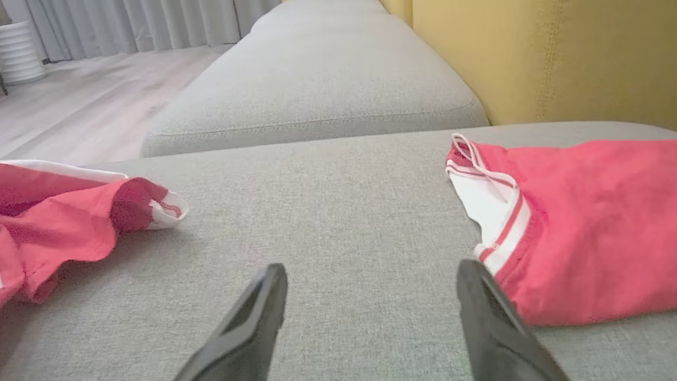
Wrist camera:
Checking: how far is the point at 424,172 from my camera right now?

approximately 35cm

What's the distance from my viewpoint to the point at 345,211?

approximately 30cm

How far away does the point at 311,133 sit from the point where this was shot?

approximately 66cm

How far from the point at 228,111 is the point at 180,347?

approximately 53cm

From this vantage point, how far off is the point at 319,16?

approximately 154cm

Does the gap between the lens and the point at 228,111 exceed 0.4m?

yes

